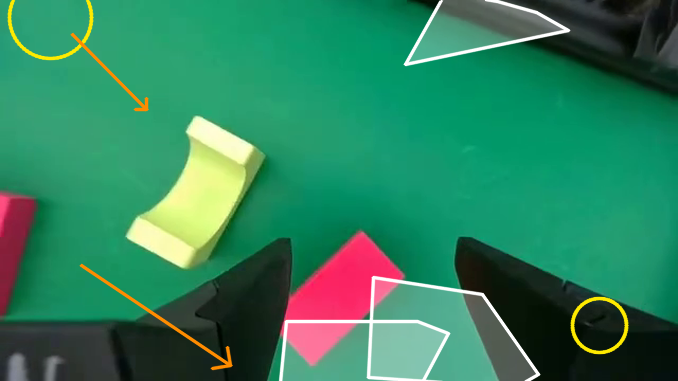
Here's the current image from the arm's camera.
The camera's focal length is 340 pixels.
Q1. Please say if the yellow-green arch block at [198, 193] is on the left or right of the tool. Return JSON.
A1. {"estimate": "left"}

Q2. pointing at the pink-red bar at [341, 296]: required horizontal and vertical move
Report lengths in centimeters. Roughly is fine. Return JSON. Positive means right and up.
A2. {"right_cm": -1, "up_cm": -4}

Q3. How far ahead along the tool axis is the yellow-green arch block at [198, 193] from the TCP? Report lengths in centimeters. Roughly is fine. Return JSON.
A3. {"estimate_cm": 5}

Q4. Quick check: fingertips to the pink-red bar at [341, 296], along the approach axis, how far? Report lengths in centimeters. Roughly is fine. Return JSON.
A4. {"estimate_cm": 3}

